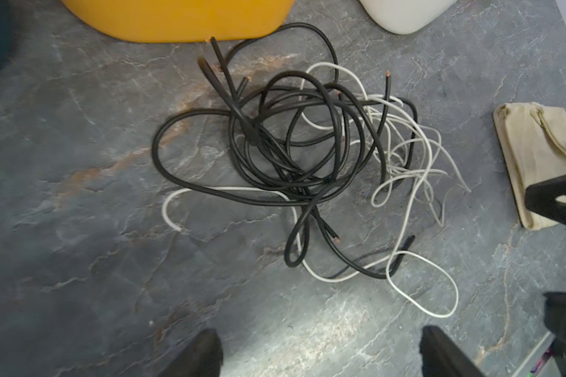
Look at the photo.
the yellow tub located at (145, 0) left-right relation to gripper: Left
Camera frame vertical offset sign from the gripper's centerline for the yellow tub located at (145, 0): Up
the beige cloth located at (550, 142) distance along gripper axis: 26 centimetres
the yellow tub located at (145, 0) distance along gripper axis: 10 centimetres
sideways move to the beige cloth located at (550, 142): 29 centimetres right
